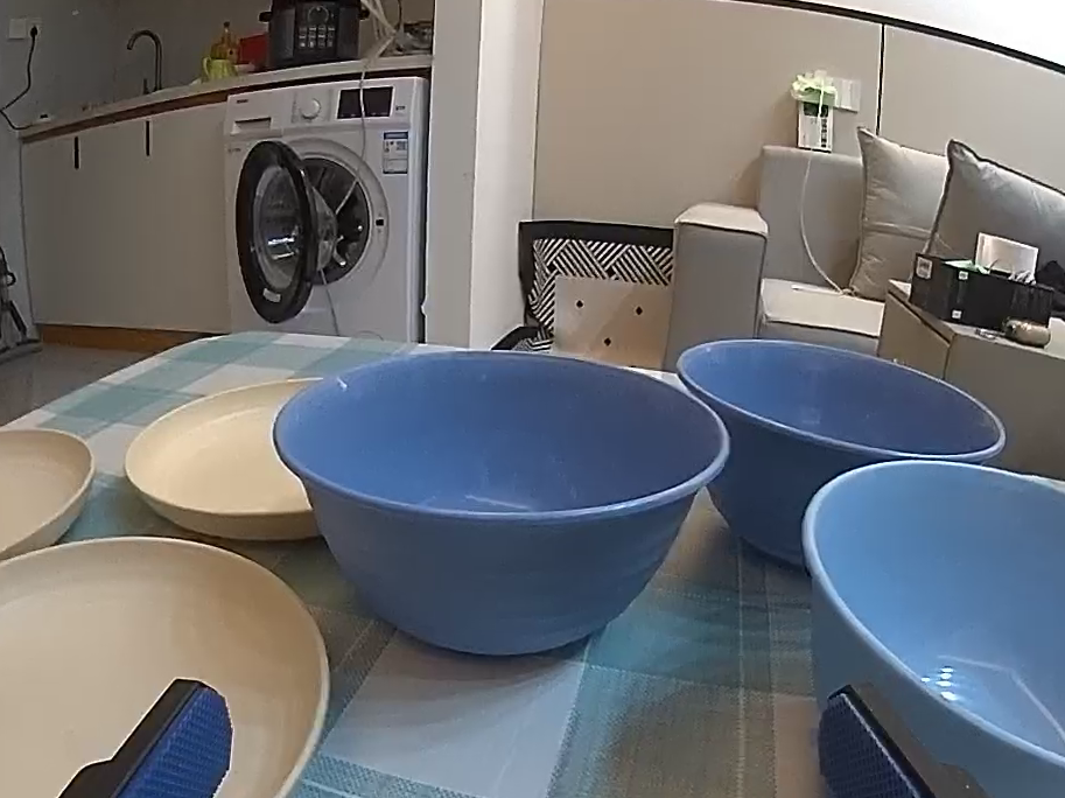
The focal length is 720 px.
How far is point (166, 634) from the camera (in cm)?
25.3
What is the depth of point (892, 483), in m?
0.232
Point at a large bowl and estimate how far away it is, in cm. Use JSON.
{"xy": [498, 489], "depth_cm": 33.4}
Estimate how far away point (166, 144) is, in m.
1.885
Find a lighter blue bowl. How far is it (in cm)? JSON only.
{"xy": [1035, 629], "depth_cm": 22.1}
